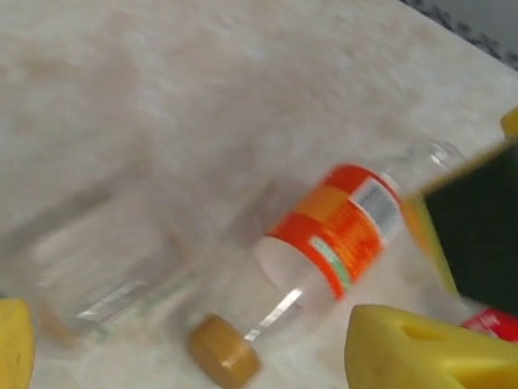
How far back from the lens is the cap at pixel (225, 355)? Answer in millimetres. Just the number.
277

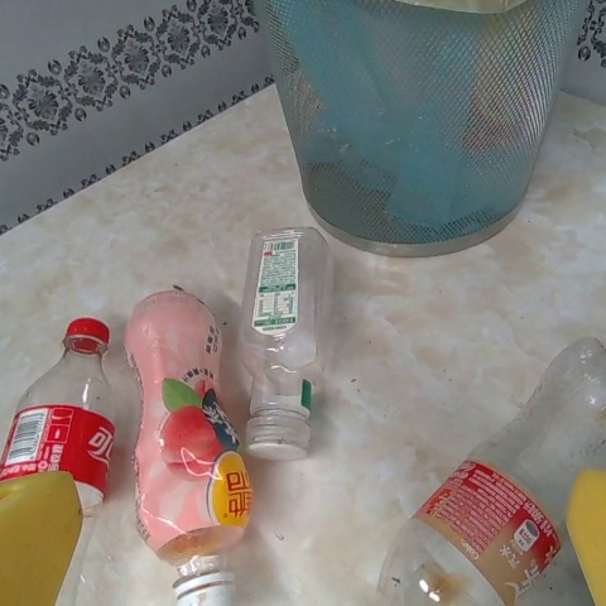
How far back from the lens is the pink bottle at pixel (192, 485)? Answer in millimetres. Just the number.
263

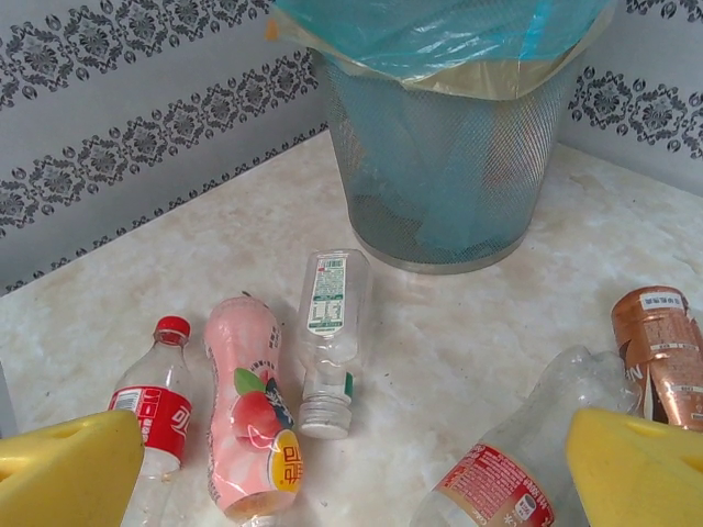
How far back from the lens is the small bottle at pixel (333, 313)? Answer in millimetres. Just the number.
364

